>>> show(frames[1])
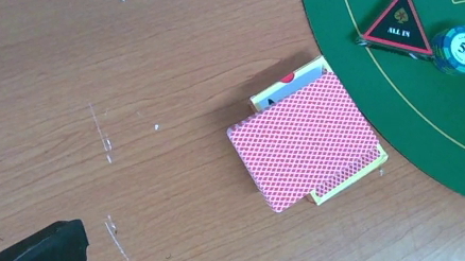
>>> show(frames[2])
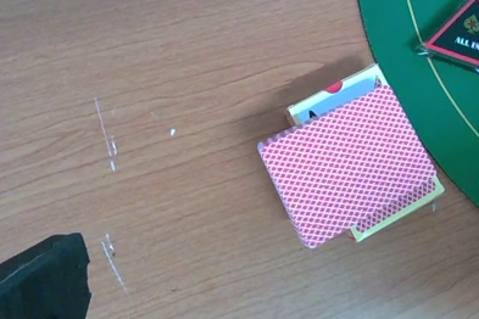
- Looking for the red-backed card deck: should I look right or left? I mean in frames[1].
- right
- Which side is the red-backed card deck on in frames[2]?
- right
